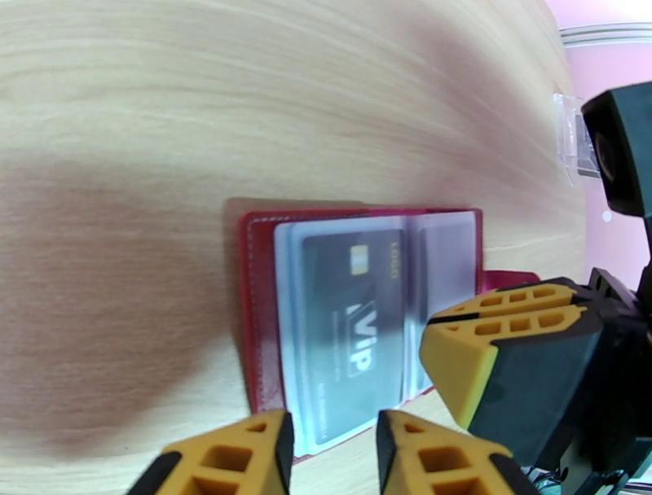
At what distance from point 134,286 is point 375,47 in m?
0.148

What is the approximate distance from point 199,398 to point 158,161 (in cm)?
8.0

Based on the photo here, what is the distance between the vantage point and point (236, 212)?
0.364 feet

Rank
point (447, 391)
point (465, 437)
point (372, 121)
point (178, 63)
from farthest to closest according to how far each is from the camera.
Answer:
1. point (372, 121)
2. point (447, 391)
3. point (178, 63)
4. point (465, 437)

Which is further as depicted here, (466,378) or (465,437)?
(466,378)

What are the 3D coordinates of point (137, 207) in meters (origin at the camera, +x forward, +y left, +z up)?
(0.090, 0.058, 0.014)

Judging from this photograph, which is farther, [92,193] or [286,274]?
[286,274]

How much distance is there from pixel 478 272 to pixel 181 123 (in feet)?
0.588

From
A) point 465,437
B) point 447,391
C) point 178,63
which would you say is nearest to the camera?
point 465,437

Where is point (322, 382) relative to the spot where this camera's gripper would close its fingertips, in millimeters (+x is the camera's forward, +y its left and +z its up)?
(37, 5, -1)

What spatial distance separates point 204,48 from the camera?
0.096 meters

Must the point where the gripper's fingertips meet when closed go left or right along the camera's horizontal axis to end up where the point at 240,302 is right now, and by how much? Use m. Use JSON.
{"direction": "left", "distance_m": 0.033}

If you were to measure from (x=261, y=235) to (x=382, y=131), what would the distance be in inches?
3.10

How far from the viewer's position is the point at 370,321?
0.140 metres

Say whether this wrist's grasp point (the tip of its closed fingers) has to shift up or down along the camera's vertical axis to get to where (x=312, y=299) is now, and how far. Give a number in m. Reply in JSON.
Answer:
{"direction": "up", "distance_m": 0.033}

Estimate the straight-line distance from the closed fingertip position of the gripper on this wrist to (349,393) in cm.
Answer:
4.8

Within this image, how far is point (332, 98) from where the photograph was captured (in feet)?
0.431

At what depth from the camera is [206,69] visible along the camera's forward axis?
3.86 inches

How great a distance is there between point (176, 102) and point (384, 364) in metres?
0.134

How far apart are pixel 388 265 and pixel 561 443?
0.107 meters

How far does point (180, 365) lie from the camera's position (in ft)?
0.332

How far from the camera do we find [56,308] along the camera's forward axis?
0.075 meters

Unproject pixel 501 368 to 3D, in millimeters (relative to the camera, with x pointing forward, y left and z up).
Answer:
(94, -54, -36)

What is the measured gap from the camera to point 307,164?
0.415 feet

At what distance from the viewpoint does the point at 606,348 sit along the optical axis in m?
0.079

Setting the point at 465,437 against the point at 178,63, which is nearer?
the point at 465,437

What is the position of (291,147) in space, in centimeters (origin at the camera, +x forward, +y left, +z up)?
(12.2, 1.4, 3.9)
